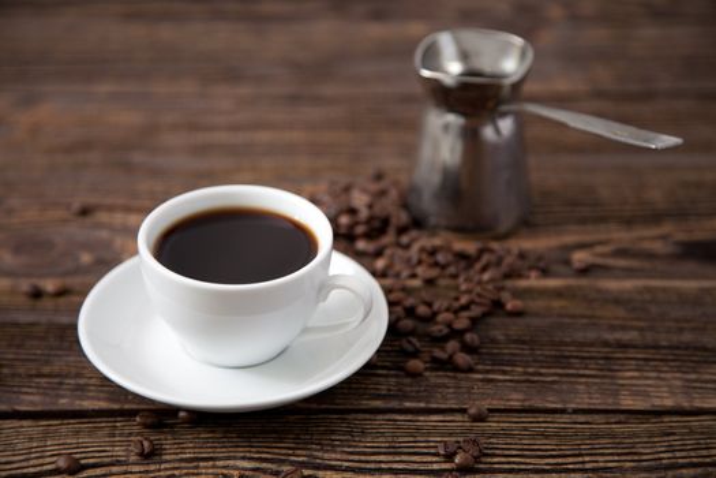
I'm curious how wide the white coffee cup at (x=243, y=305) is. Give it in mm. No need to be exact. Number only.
81
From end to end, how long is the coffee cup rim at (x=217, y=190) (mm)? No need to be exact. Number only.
89
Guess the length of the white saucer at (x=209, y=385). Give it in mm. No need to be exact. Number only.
135
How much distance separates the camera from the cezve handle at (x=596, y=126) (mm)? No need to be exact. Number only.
671
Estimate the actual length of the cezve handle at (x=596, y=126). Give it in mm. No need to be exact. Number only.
96
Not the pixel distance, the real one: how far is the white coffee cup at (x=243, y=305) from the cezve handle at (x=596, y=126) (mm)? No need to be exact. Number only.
225
